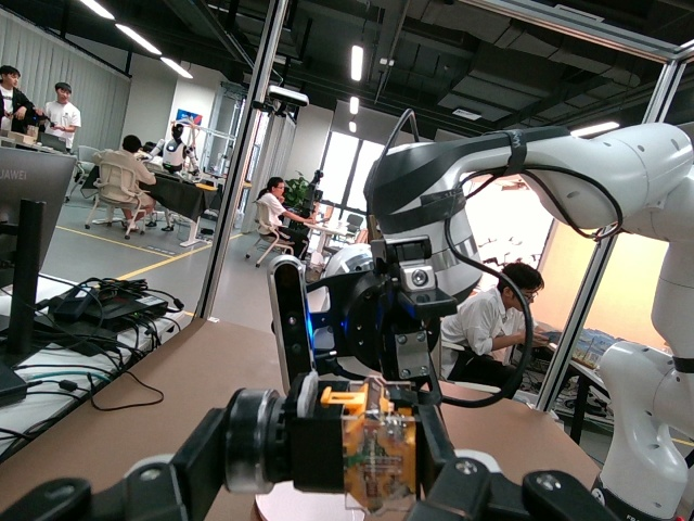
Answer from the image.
<question>Tell me the distance from the viewpoint to the spot at (378, 445).</question>
<answer>about 5.3 inches</answer>
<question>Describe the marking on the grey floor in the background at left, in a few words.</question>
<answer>yellow painted lines</answer>
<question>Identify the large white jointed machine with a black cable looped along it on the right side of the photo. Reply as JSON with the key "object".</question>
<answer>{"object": "robot arm"}</answer>
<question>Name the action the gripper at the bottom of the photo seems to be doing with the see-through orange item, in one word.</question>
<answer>holding</answer>
